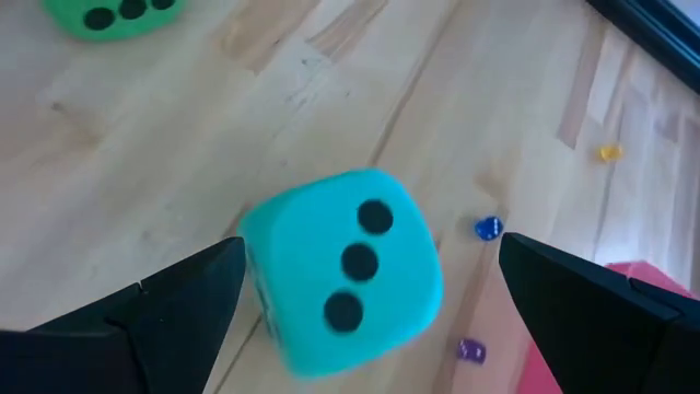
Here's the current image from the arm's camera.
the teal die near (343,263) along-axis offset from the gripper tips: 35 mm
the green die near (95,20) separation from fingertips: 208 mm
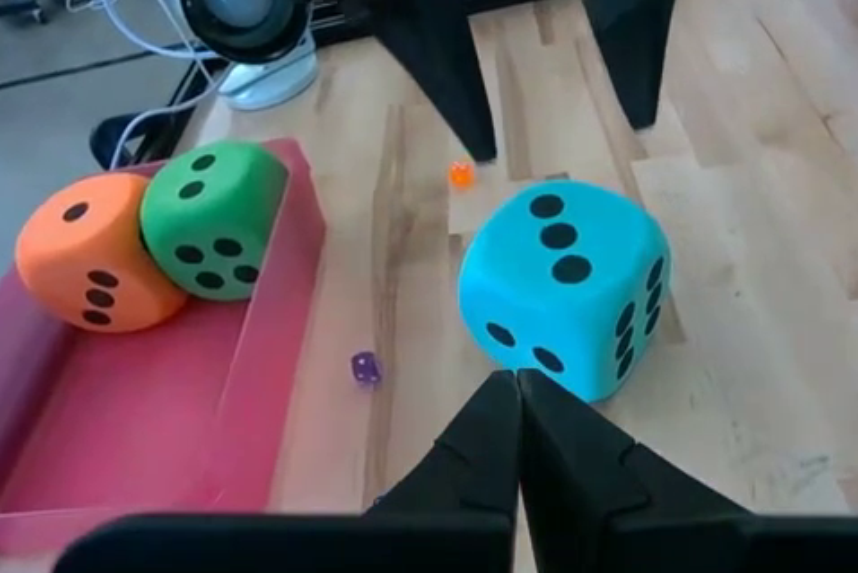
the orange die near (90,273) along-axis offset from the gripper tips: 238 mm
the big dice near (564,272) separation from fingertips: 150 mm
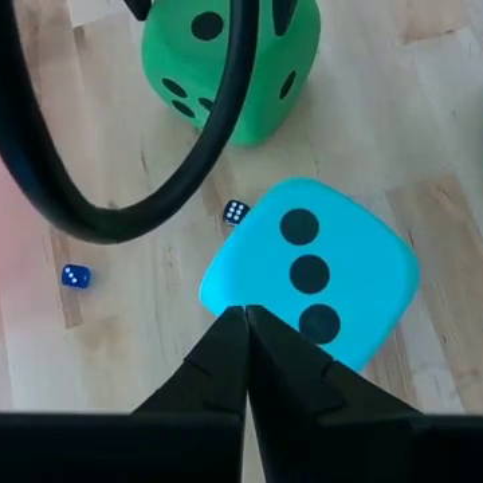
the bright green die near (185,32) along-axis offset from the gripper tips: 149 mm
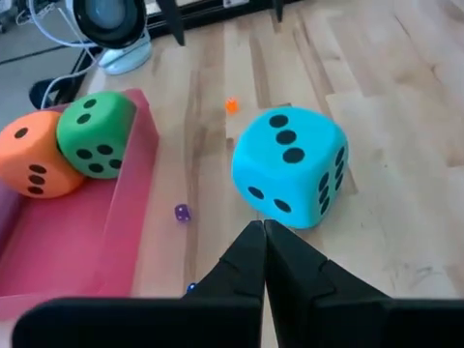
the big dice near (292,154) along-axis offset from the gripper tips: 143 mm
